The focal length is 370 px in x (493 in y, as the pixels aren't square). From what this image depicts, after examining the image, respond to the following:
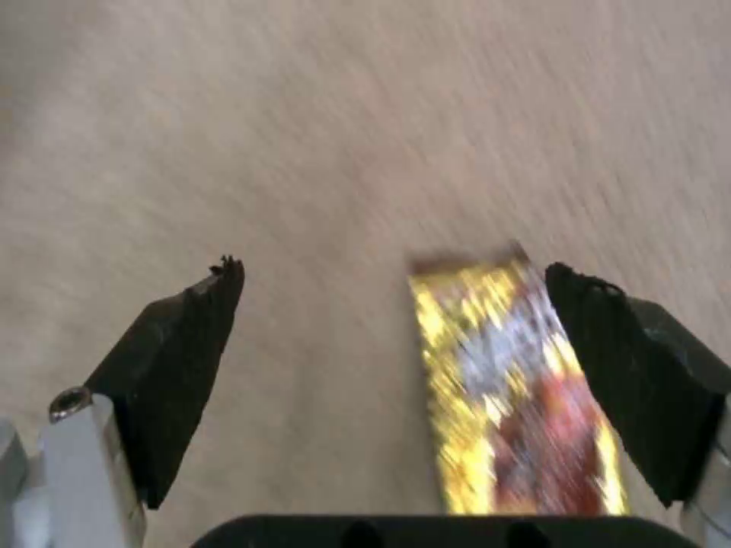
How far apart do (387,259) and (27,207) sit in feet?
0.65

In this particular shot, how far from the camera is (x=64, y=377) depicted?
17.8cm

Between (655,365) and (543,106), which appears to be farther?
(543,106)

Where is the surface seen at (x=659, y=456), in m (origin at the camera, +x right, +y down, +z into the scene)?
(0.064, 0.029, 0.079)

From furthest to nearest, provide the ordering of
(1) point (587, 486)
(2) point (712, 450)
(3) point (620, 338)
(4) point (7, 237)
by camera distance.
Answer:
(4) point (7, 237)
(1) point (587, 486)
(3) point (620, 338)
(2) point (712, 450)

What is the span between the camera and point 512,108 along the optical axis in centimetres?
20.2

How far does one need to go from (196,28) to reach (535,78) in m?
0.20

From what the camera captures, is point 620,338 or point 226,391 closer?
point 620,338

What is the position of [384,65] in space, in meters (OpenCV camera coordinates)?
(0.011, -0.090, 0.212)

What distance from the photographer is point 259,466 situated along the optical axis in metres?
0.17

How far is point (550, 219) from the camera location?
186 millimetres

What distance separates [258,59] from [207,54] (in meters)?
0.03

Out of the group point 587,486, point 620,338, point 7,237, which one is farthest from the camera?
point 7,237

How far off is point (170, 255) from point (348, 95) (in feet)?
0.38

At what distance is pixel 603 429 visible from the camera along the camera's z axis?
0.494ft

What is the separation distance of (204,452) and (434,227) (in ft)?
0.44

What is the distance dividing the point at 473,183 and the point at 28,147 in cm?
24.9

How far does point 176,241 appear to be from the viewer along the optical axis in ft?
0.63

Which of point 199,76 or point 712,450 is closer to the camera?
point 712,450

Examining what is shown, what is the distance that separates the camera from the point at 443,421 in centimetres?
16.0

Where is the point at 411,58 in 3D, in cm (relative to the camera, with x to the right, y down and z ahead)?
(2.6, -9.3, 21.2)

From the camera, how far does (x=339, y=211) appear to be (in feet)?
0.63

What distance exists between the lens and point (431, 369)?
0.540 ft
